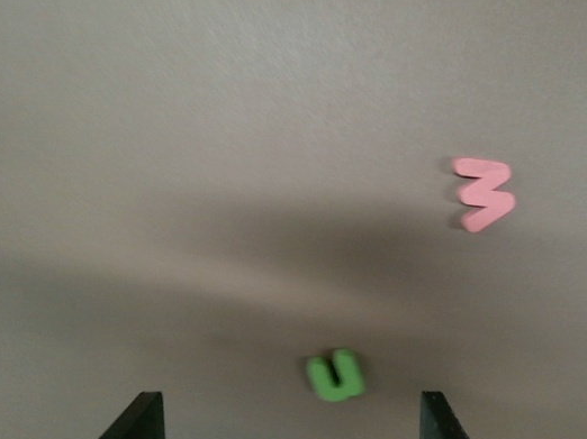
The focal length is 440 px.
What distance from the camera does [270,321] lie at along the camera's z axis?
0.224 m

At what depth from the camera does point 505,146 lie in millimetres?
200

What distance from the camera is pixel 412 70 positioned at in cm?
19.8

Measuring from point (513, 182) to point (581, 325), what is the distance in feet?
0.277

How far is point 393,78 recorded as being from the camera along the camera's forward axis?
0.653ft

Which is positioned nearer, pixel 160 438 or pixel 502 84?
pixel 160 438

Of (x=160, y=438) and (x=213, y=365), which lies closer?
(x=160, y=438)

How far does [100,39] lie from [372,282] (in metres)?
0.171

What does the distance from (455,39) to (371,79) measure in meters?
0.041

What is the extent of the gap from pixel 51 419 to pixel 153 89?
18.9 cm

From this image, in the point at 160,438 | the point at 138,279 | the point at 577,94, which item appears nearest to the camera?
the point at 160,438

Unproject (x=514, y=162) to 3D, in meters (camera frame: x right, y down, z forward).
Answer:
(0.105, -0.027, 0.201)

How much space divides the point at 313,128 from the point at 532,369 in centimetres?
16.9

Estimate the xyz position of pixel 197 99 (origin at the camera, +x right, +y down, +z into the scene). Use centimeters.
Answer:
(-4.4, -5.6, 20.8)

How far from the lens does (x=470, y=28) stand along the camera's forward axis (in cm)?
19.3

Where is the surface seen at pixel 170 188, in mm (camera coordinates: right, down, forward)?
(-59, -15, 216)

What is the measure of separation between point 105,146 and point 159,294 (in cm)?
7.7

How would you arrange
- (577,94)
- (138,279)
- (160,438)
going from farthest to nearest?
(138,279) → (577,94) → (160,438)

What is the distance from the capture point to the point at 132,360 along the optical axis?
0.234 m

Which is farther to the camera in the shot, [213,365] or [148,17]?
[213,365]

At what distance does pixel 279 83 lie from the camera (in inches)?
8.01

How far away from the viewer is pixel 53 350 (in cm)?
23.7

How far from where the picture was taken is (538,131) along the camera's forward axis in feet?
0.648
